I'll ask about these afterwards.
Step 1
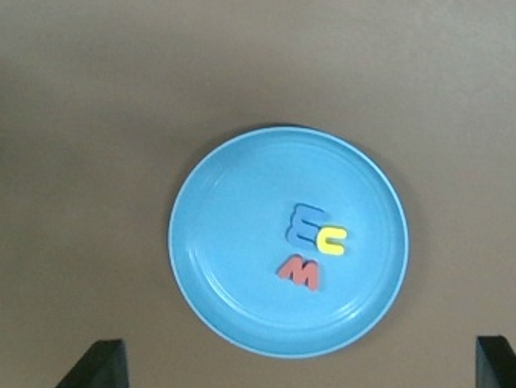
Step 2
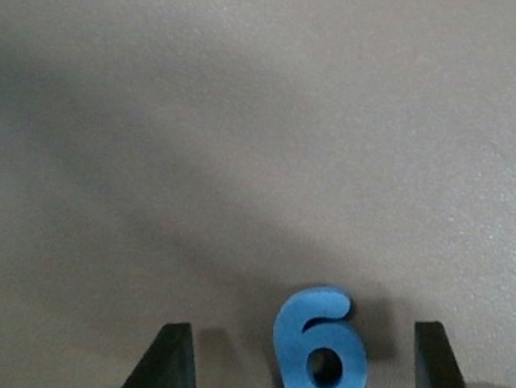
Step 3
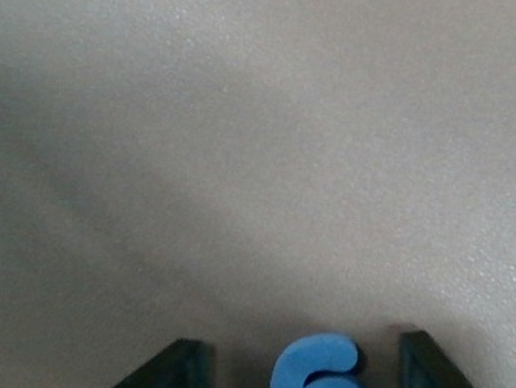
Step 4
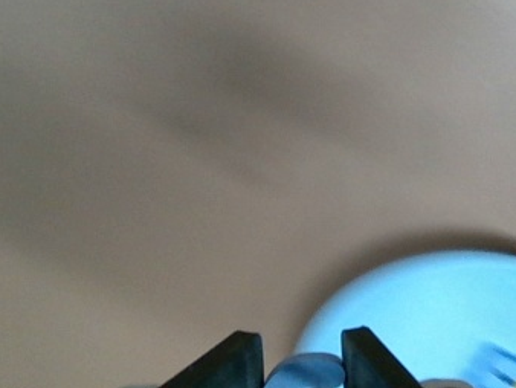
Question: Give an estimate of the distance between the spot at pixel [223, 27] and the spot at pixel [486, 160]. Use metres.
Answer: Close to 0.151 m.

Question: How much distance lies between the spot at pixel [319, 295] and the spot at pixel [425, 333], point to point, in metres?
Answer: Best guess: 0.063 m.

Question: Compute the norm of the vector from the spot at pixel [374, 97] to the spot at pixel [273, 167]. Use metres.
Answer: Roughly 0.068 m.

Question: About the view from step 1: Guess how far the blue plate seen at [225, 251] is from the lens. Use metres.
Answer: Depth: 0.521 m.

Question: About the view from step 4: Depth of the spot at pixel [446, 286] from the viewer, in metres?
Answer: It's 0.315 m away.

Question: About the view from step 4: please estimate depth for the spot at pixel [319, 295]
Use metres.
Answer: 0.346 m from the camera.

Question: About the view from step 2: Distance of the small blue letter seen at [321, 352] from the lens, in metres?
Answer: Approximately 0.173 m.

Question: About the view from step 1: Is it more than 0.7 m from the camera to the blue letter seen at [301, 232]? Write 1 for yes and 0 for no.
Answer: 0

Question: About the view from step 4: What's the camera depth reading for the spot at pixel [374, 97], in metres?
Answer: Looks like 0.293 m.

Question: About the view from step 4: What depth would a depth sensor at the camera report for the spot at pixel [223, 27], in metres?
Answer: It's roughly 0.299 m from the lens.

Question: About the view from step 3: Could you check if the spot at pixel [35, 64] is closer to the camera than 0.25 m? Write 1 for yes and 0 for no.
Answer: 1

